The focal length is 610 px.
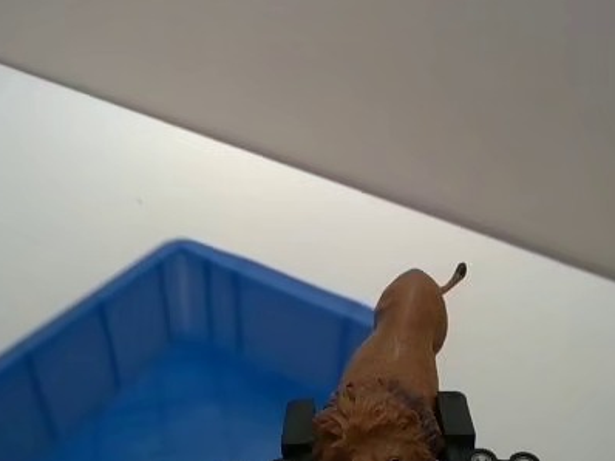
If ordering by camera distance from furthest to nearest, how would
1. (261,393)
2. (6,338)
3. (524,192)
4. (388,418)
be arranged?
1. (524,192)
2. (6,338)
3. (261,393)
4. (388,418)

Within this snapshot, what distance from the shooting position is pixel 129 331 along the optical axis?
0.36 metres

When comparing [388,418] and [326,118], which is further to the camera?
[326,118]

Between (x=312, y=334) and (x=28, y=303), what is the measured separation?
0.708 ft

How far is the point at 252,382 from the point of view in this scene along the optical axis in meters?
0.38

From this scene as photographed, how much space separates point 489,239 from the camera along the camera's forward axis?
53.9 centimetres

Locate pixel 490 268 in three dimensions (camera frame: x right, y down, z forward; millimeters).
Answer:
(154, 32, 499)

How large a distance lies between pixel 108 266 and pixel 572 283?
1.217 feet

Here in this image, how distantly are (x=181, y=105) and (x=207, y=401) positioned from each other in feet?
1.33

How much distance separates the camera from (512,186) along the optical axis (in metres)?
0.52

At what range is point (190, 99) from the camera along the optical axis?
2.210 ft

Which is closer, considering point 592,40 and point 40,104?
point 592,40

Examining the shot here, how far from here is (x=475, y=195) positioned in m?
0.54

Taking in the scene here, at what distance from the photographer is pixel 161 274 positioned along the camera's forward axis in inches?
14.76

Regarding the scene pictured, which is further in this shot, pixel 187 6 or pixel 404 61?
pixel 187 6

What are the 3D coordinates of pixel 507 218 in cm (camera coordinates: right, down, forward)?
(17.8, -1.0, 53.0)

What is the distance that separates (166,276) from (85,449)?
107mm

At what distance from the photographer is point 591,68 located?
44.0cm

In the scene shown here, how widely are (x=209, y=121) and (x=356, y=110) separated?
183 mm

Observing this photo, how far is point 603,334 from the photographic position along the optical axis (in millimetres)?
434

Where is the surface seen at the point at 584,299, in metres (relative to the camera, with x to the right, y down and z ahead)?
(0.223, 0.055, 0.469)

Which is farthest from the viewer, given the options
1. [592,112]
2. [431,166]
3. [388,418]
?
[431,166]

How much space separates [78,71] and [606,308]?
633mm
